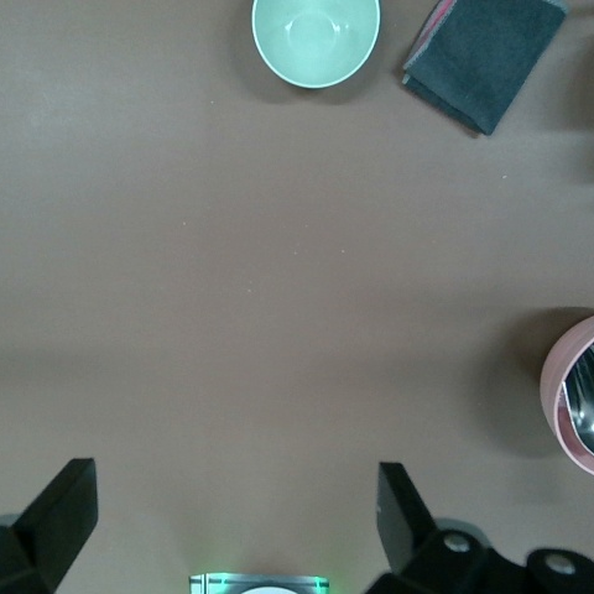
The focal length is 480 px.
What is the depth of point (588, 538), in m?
0.642
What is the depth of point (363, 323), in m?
0.574
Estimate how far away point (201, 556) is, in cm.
66.0
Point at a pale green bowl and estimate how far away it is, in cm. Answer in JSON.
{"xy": [312, 42], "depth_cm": 48.8}
